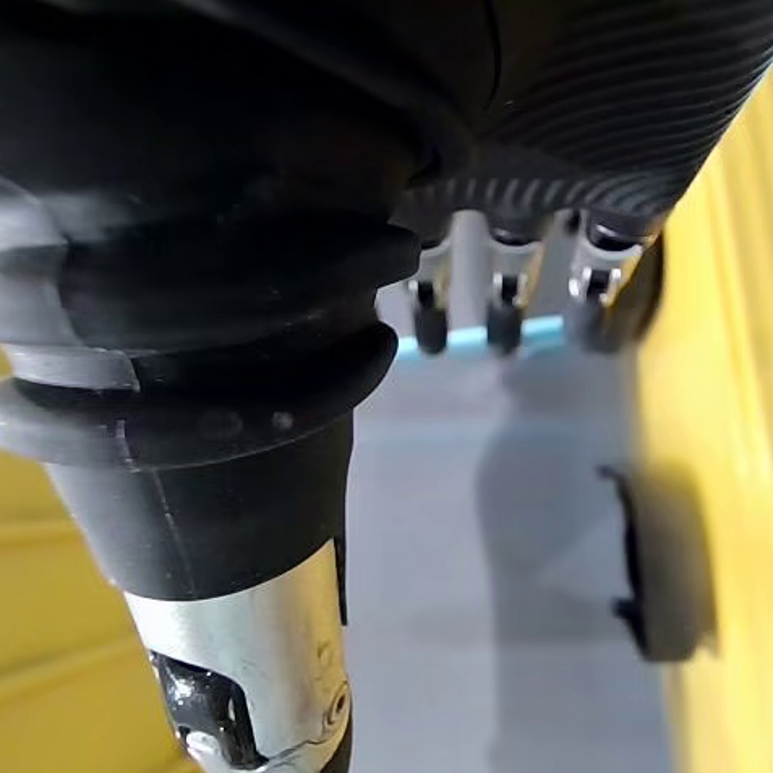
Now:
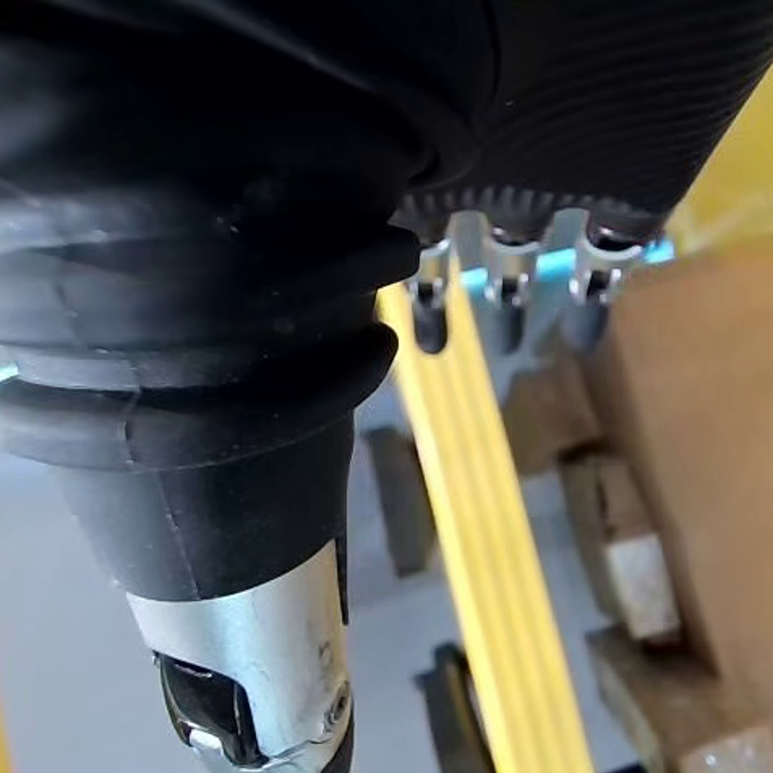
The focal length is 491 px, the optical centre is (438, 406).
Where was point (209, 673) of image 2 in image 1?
on the gripper
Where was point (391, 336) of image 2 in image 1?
on the gripper
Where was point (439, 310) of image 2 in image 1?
on the gripper
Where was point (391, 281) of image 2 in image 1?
on the gripper
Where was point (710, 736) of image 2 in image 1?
out of view
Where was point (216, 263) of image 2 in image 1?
on the gripper
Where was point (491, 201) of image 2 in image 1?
on the gripper
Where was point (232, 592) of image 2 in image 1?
on the gripper
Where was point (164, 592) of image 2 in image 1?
on the gripper
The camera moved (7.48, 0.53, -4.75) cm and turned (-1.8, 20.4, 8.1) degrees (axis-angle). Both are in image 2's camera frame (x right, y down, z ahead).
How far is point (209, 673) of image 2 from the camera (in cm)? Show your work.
Same point in image 1: it moves with the camera, so can't triangulate
Estimated depth ≈ 7.2 cm
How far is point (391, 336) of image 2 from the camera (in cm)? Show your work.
Same point in image 1: it moves with the camera, so can't triangulate
Estimated depth ≈ 7.2 cm
